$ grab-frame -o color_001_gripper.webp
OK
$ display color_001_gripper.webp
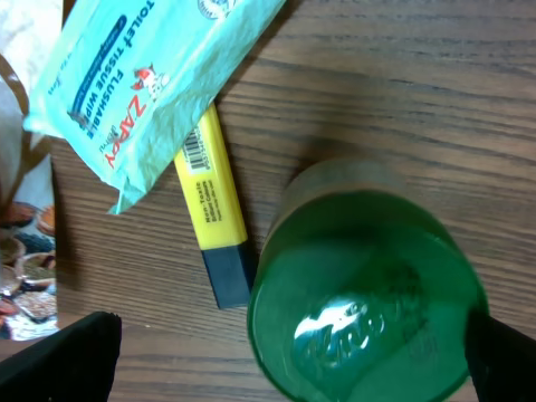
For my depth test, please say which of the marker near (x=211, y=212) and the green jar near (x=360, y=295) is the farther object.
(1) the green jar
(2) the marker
2
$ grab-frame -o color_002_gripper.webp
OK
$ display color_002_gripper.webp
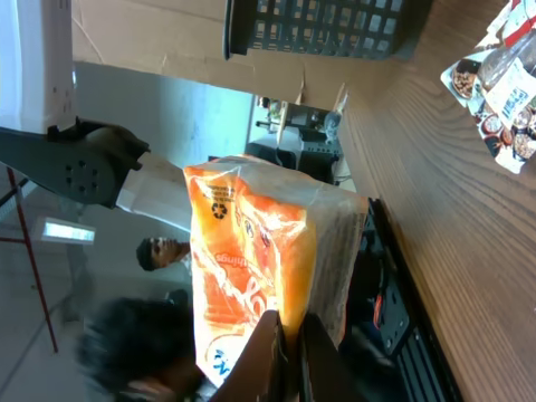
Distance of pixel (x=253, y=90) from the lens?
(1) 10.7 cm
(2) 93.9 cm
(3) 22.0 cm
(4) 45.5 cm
2
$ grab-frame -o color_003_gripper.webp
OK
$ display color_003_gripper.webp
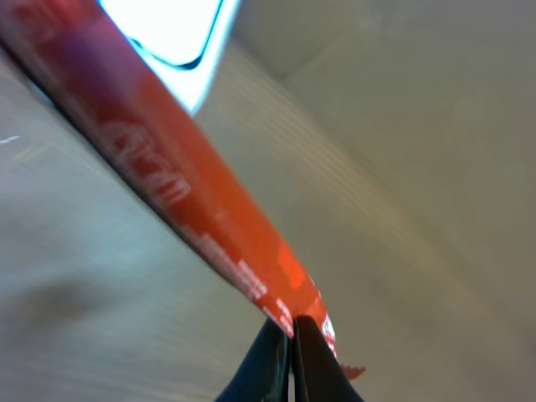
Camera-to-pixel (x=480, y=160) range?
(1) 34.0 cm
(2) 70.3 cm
1
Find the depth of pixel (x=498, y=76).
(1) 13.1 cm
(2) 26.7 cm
2
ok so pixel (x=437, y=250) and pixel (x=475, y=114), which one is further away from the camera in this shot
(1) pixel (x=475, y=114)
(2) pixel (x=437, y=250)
2
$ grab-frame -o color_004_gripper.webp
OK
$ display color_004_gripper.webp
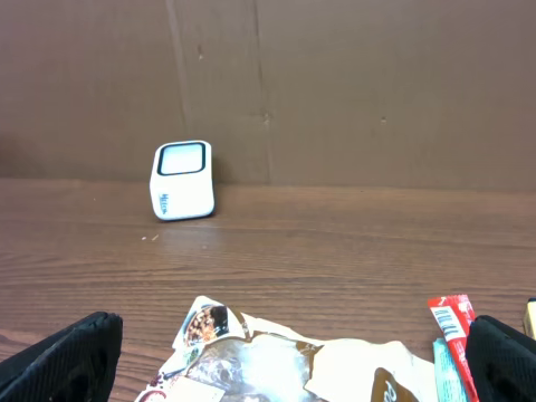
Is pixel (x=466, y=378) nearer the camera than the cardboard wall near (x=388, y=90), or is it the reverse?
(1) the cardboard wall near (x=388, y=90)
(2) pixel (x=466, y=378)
2
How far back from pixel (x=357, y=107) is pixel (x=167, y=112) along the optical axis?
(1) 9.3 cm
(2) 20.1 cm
1
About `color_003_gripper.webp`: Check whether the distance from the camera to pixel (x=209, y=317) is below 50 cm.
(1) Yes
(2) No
1
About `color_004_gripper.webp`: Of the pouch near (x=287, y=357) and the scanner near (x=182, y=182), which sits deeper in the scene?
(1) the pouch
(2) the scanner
2
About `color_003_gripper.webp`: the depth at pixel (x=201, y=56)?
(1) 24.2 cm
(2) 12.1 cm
1
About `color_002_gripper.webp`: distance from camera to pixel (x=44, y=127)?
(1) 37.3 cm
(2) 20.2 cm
1
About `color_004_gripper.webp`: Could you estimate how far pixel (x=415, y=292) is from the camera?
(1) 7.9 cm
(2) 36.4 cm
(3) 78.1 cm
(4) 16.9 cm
2
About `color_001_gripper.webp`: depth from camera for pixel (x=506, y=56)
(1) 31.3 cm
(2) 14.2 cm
2
